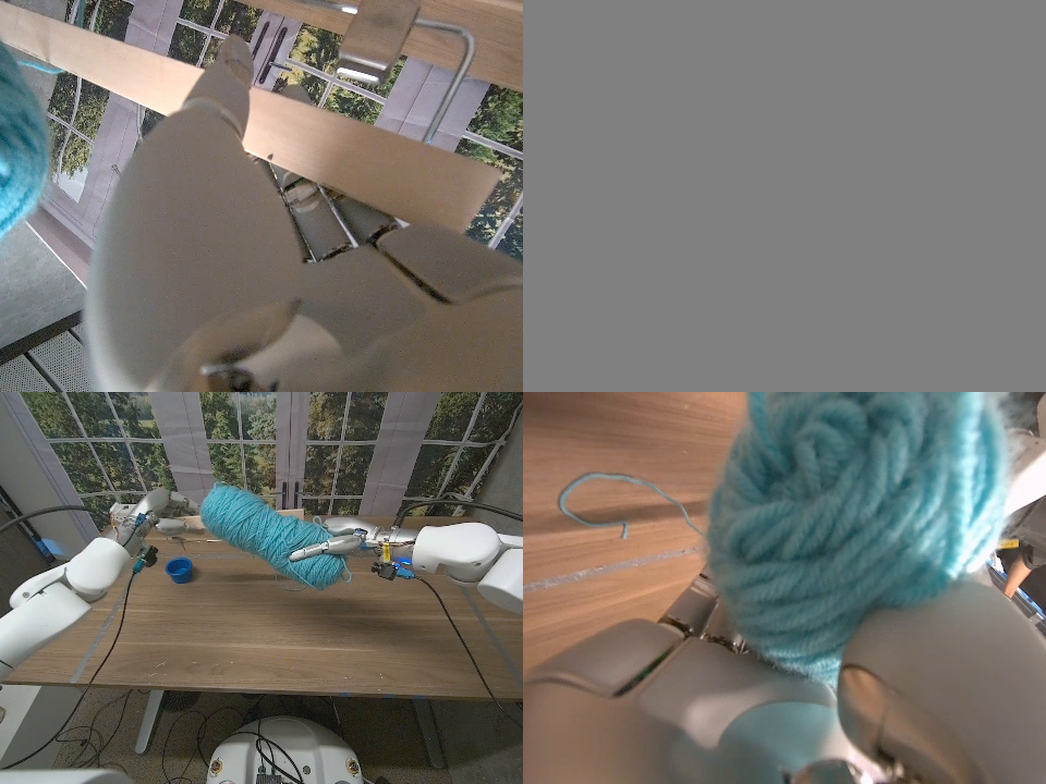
The point at x=627, y=447 — depth? Answer: About 280 mm
Distance between the point at x=623, y=612 and the point at x=533, y=563 please Answer: About 207 mm
160 mm — is the point at x=533, y=563 closer than that to the camera? (Y/N) Answer: N
nearer the camera? the point at x=623, y=612 or the point at x=592, y=465 Answer: The point at x=592, y=465
Estimate the real-world distance between the point at x=569, y=420 and the point at x=541, y=525. Answer: About 117 mm
